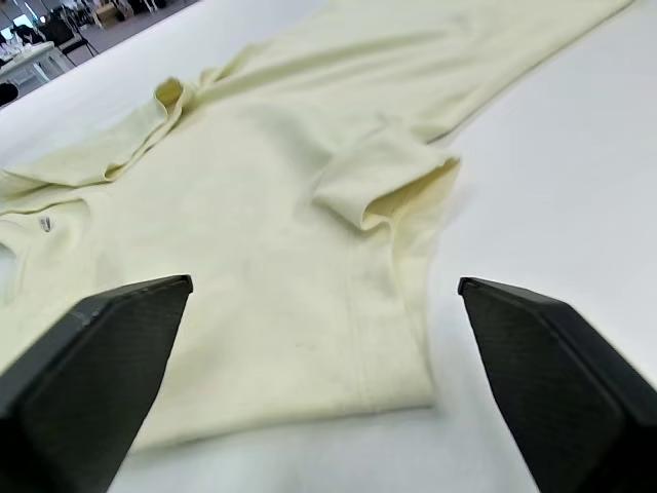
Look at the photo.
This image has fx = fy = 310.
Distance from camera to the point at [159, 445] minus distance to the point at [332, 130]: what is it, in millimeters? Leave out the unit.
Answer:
-95
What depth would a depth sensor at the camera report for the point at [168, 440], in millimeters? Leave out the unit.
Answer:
102
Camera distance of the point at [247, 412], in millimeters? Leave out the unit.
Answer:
101
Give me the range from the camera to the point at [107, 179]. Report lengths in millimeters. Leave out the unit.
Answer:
255
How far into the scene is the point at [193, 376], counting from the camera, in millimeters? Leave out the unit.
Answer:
112
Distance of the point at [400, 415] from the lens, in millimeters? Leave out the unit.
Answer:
94
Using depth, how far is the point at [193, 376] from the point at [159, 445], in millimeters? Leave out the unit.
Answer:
23
